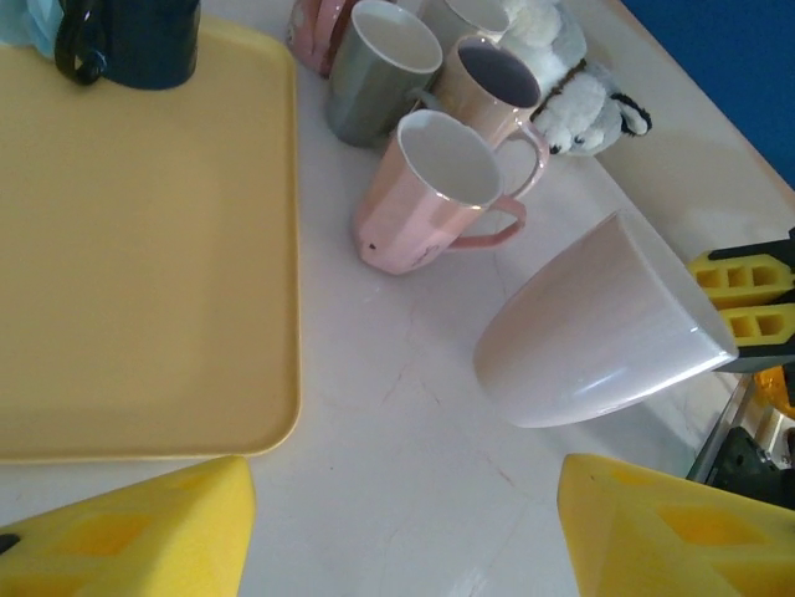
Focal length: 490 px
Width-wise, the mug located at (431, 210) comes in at 10.5 cm.
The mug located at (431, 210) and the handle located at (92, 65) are 26.9 cm apart.
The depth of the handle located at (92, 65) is 35.0 cm.
